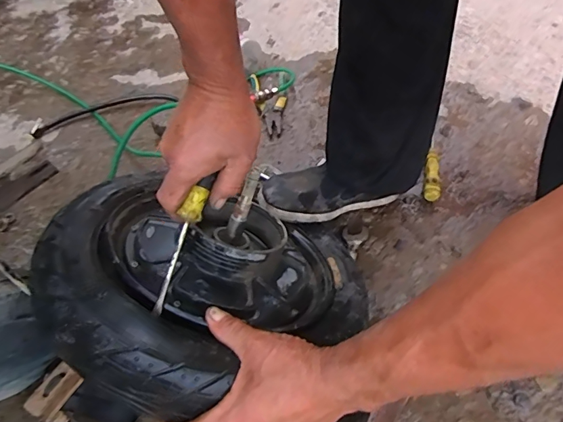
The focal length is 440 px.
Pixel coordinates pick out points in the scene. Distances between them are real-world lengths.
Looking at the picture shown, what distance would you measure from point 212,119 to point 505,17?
0.987m

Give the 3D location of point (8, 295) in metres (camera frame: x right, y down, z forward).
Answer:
(-0.281, 0.087, 0.456)

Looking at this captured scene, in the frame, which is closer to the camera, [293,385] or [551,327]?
[551,327]

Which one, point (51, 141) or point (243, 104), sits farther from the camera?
point (51, 141)

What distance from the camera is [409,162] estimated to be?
0.634 meters

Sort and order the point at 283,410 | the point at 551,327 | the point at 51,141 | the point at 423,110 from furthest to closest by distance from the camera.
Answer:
the point at 51,141 → the point at 423,110 → the point at 283,410 → the point at 551,327

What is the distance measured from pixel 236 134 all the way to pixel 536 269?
258mm

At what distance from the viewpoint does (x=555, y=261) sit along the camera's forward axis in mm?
209

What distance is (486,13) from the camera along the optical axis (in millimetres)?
1060

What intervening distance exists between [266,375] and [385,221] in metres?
0.424

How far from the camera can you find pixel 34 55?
1.115 m

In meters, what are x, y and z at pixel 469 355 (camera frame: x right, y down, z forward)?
(0.110, 0.085, 0.250)

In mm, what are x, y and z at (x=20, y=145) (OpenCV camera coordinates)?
(-532, -134, 909)

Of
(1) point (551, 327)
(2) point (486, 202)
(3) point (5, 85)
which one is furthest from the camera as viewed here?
(3) point (5, 85)

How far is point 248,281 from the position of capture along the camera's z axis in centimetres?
47.1

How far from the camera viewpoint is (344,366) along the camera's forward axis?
31.3cm

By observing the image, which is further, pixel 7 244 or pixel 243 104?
pixel 7 244

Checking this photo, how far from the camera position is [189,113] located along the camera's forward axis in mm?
379

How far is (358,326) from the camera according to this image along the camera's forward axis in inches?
18.70

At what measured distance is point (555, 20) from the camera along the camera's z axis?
103.4 cm

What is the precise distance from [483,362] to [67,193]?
767mm

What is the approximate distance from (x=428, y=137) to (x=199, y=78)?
386 mm

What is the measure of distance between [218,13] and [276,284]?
28.8cm
